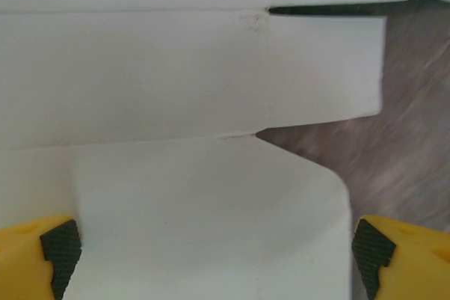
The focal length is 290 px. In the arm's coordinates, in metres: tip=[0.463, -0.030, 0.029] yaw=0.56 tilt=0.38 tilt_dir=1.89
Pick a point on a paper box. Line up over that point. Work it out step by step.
Paper box: at (158, 75)
Going straight down, the gripper lands at: (212, 214)
Gap right in the image: about -0.018 m
Gap up in the image: about 0.049 m
Image right, in the arm's axes = (cos(yaw), sin(yaw)) = (cos(0.56), sin(0.56)) = (0.847, 0.531)
Image up, in the arm's axes = (-sin(yaw), cos(yaw)) = (-0.531, 0.847)
Move = gap right * image right + gap up * image up = -0.018 * (0.847, 0.531) + 0.049 * (-0.531, 0.847) = (-0.041, 0.032) m
Goal = tip + move = (0.463, -0.030) + (-0.041, 0.032) = (0.422, 0.002) m
Distance to move = sqrt((-0.041)^2 + 0.032^2) = 0.052 m
Already lined up (within 0.02 m)? 0.052 >= 0.02, so no
